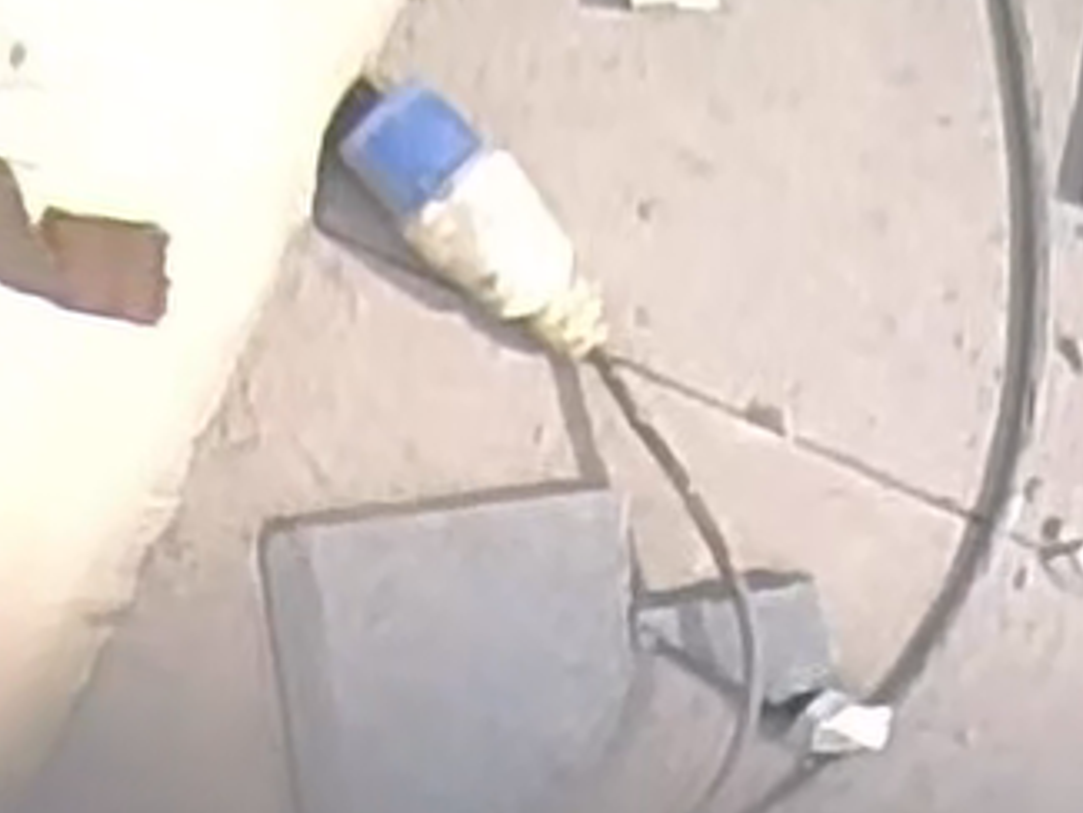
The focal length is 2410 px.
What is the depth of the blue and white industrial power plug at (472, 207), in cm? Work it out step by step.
Edge pixels: (364, 108), (603, 347)
Actual size ≈ 12.8 cm
Size in pixels = √((603 - 364)² + (347 - 108)²) = 338 px
Distance from the camera = focal length · actual size / size in pixels = 2410 · 12.8 / 338 = 91.3 cm
